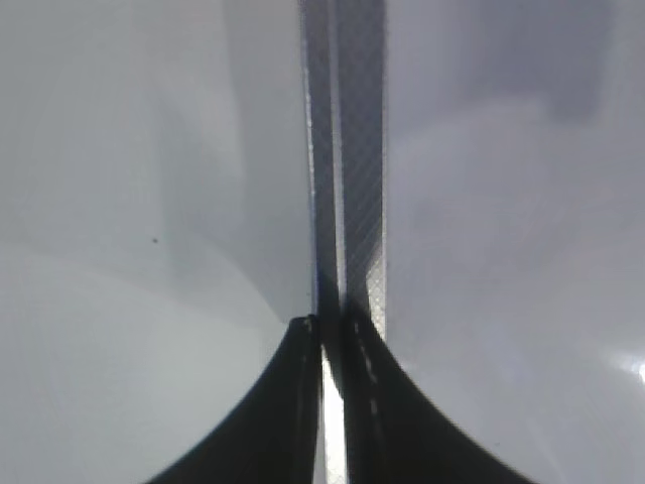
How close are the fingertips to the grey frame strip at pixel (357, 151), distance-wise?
It measures 5.5 cm.

